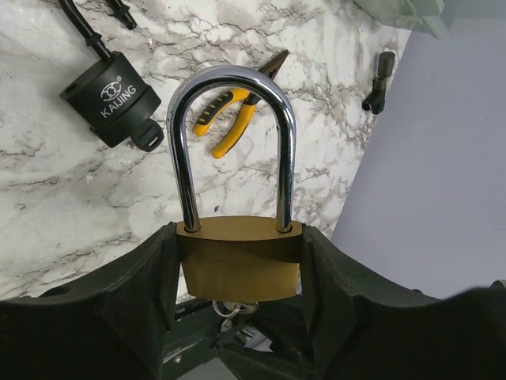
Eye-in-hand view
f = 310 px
(1) I want to know how far the brass padlock is from the camera.
Solution: It's roughly 13.4 cm from the lens.
(2) How wide should I open the fingers to get around the brass padlock?
Solution: Around 4.6 cm across.
